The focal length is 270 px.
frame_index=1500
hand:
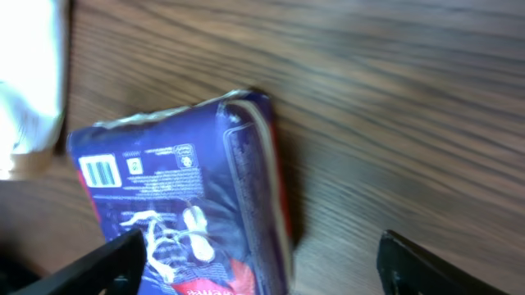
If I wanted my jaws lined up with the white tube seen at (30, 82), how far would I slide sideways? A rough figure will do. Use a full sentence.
Compared with the fingertips, the white tube seen at (30, 82) sits off to the side by 17 centimetres to the left.
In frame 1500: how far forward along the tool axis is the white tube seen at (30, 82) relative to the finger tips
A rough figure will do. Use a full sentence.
The approach depth from the fingertips to the white tube seen at (30, 82) is about 13 centimetres.
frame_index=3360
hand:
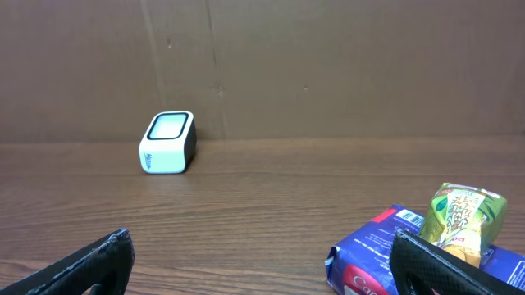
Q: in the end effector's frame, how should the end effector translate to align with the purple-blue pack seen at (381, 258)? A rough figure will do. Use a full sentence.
In the wrist camera view, aligning the jaws with the purple-blue pack seen at (381, 258) takes a move of 11 centimetres to the right and 12 centimetres down.
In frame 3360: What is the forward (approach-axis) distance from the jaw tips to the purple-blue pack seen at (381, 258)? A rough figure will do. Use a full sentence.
Only counting the approach direction, the purple-blue pack seen at (381, 258) is forward of the fingertip plane by 10 centimetres.
